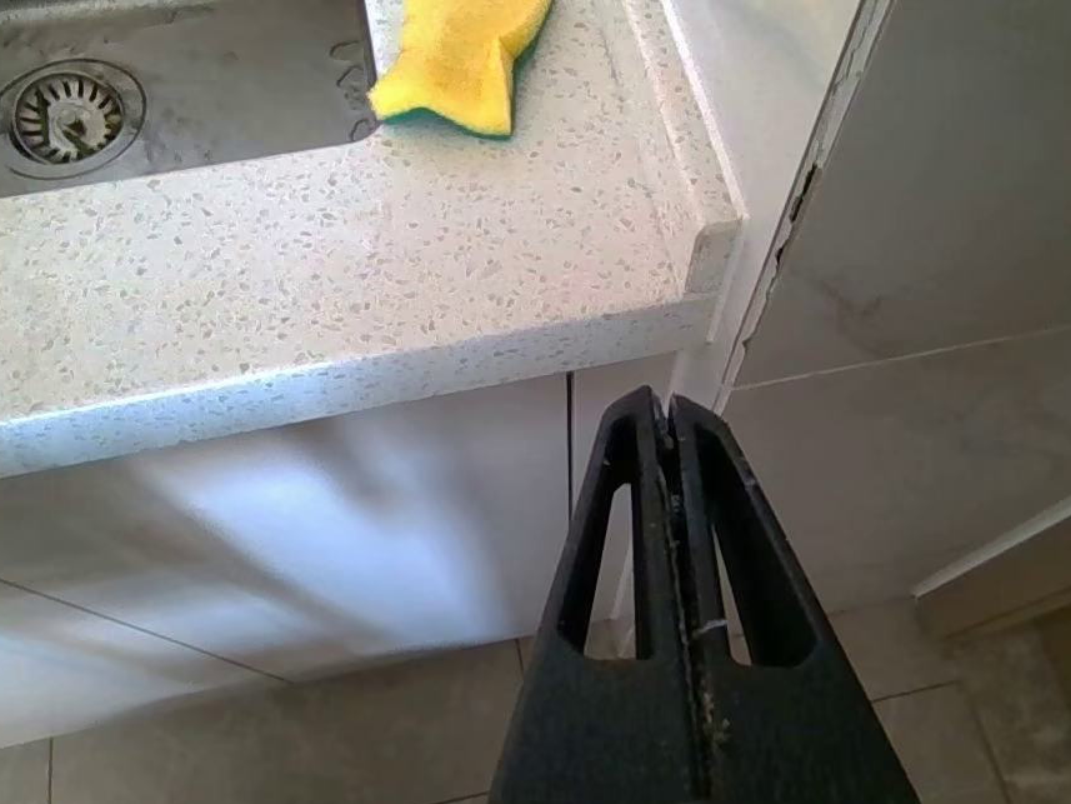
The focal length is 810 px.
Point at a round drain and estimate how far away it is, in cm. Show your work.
Location: (64, 116)
Edges: (0, 149), (138, 84)
Apparent size = sqrt((138 - 0)^2 + (149 - 84)^2) = 153 px
True size: about 12.2 cm
Depth = focal length * true size / apparent size = 810 * 12.2 / 153 = 64.6 cm
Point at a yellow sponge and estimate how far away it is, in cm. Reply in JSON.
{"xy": [464, 35], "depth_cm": 33.6}
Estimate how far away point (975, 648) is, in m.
1.20
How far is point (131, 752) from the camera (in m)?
1.11
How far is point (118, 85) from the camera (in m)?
0.69
